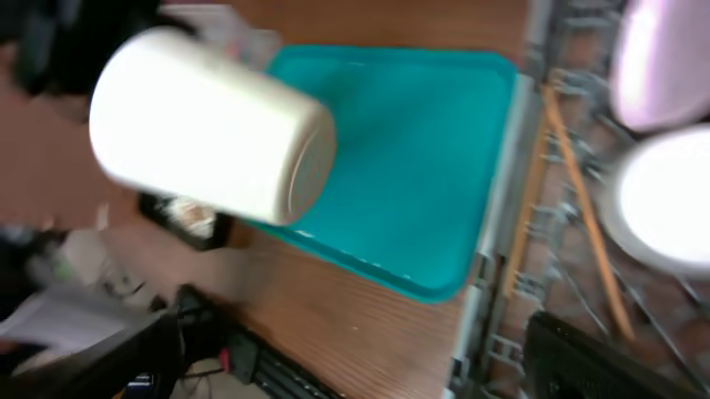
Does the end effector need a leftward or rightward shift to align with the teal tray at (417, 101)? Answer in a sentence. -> For the teal tray, it's right.
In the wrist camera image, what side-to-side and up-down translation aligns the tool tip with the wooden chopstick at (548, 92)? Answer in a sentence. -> The move is 191 mm right and 20 mm up.
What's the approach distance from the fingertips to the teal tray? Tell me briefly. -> The teal tray: 409 mm.
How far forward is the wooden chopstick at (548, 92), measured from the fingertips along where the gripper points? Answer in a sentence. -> That'd be 293 mm.
